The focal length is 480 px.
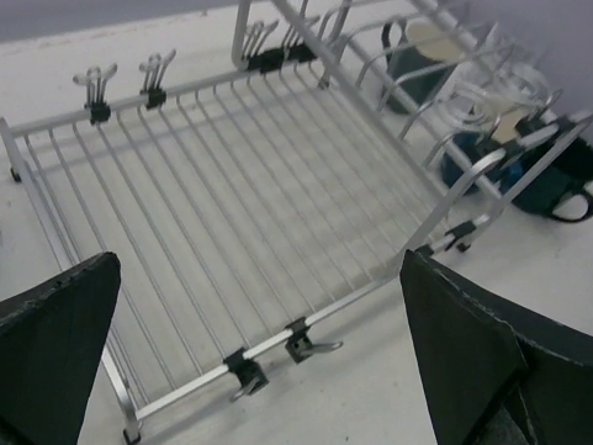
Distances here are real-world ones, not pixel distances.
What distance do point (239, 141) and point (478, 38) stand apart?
0.55 metres

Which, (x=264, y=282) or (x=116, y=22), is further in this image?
(x=116, y=22)

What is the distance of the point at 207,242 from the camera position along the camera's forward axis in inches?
20.10

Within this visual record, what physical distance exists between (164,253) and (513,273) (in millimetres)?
408

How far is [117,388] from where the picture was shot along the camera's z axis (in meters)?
0.32

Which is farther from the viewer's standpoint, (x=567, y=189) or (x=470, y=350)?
(x=567, y=189)

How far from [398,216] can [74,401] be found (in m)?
0.51

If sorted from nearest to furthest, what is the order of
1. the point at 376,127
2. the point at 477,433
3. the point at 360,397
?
the point at 477,433, the point at 376,127, the point at 360,397

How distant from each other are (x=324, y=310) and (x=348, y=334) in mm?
82

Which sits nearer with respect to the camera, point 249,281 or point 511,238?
point 249,281

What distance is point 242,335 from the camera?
45.9 centimetres

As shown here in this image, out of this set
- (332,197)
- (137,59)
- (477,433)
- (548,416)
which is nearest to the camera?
(548,416)

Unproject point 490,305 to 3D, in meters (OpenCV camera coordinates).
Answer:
(0.039, 0.017, 0.098)

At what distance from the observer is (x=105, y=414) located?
1.317 feet

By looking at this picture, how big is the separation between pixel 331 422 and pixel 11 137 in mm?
388

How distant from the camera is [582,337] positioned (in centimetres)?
8.3

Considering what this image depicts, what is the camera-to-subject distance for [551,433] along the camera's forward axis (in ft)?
0.22

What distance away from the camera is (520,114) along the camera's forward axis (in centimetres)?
37.0

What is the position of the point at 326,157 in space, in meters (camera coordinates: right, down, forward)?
(0.037, -0.083, 0.612)

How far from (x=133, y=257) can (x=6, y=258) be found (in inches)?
4.61

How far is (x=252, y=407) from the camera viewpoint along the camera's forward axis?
17.06 inches

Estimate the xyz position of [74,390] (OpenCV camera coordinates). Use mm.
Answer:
(-55, 41, 118)

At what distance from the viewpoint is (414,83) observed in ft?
2.08
